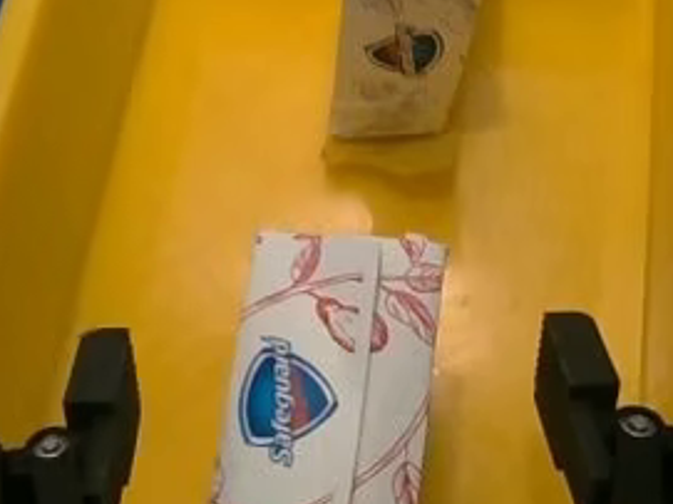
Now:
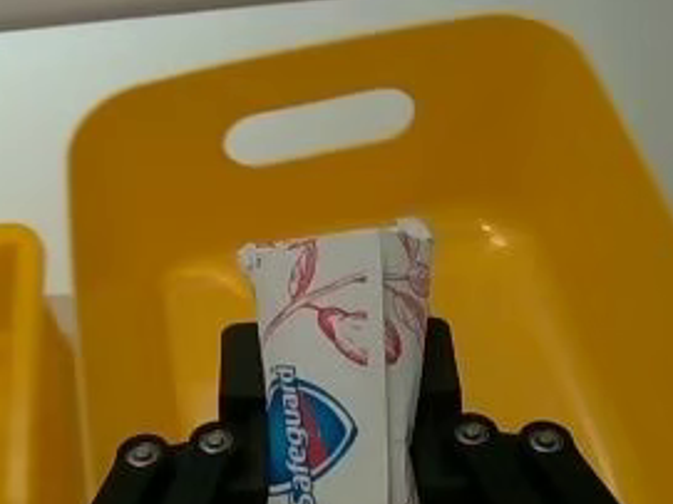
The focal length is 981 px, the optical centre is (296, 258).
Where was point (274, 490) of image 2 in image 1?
moved
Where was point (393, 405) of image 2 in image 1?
moved
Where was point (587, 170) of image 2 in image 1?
out of view
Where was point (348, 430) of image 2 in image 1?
moved
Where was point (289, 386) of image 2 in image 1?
moved
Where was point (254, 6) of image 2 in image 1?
out of view
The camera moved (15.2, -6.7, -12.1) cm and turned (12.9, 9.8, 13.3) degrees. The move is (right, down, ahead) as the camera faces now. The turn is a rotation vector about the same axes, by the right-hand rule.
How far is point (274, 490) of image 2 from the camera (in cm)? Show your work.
In image 1: it moved, so can't triangulate
Depth ≈ 15.2 cm
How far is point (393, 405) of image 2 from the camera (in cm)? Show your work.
In image 1: it moved, so can't triangulate
Depth ≈ 15.5 cm
